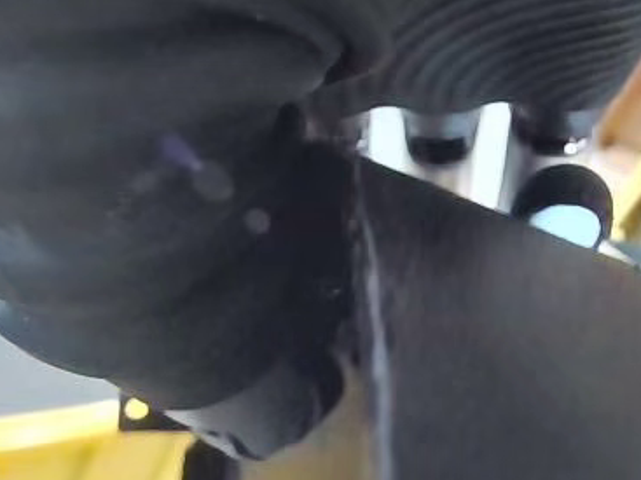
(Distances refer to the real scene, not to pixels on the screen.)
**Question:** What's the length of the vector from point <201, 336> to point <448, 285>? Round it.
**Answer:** Estimated: 0.03 metres.

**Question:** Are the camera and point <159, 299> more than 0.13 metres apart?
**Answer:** No

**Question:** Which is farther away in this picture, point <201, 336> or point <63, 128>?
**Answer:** Point <201, 336> is further.

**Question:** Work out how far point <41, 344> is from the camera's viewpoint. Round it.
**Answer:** The camera is 0.07 metres from point <41, 344>.

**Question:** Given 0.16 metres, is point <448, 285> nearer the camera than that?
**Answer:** Yes

